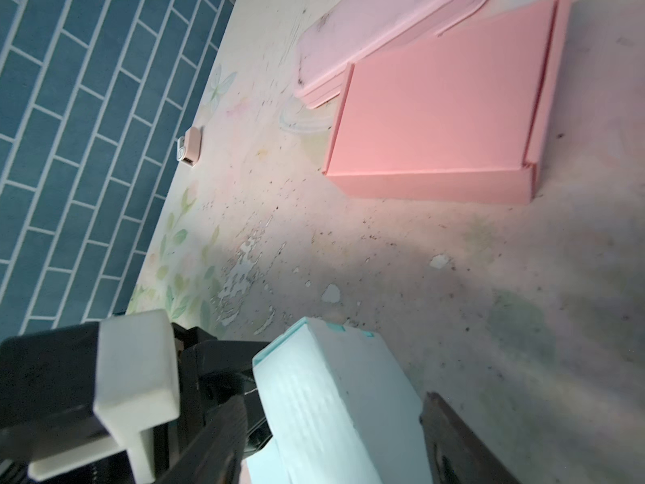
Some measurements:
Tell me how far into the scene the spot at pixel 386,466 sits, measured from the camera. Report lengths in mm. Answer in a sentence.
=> Along the camera's viewing axis, the spot at pixel 386,466 is 108 millimeters out.
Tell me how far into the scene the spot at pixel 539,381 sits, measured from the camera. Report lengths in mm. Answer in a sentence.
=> Along the camera's viewing axis, the spot at pixel 539,381 is 151 millimeters out.
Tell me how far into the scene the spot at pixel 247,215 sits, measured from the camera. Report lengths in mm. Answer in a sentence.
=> Along the camera's viewing axis, the spot at pixel 247,215 is 378 millimeters out.
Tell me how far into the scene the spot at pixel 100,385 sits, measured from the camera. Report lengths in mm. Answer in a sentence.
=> Along the camera's viewing axis, the spot at pixel 100,385 is 83 millimeters out.
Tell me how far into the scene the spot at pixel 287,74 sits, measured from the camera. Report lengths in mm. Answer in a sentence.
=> Along the camera's viewing axis, the spot at pixel 287,74 is 404 millimeters out.
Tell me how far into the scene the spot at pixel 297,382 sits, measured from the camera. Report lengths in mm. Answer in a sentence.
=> Along the camera's viewing axis, the spot at pixel 297,382 is 128 millimeters out.
